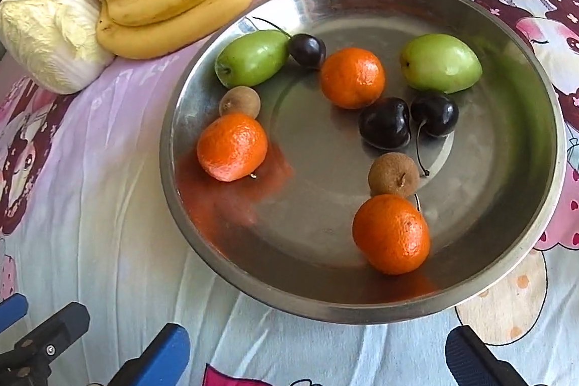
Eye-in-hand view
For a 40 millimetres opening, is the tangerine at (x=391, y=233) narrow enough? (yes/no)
Yes.
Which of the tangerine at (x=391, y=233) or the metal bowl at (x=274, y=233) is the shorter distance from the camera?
The tangerine is closer.
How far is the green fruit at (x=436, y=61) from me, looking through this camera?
It's 135 millimetres away.
